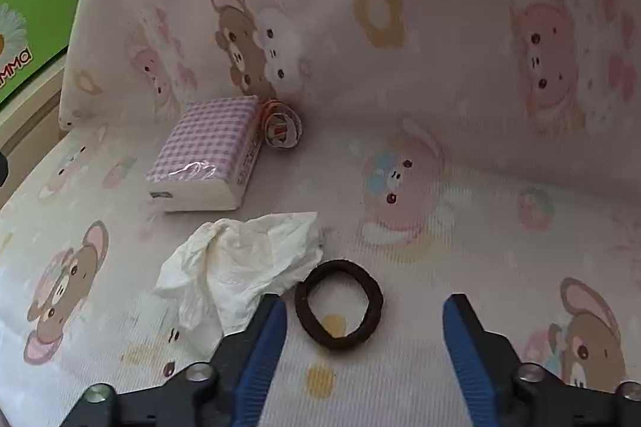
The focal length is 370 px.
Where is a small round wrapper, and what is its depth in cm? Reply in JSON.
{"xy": [280, 122], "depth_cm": 21.0}
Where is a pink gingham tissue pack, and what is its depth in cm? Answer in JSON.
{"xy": [208, 155], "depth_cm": 17.4}
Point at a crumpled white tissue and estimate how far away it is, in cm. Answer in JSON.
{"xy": [241, 268], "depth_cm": 14.6}
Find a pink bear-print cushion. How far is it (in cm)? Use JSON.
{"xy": [485, 223], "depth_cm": 17.2}
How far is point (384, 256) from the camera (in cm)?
16.4
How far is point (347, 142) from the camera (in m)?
0.211
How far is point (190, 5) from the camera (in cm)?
18.5
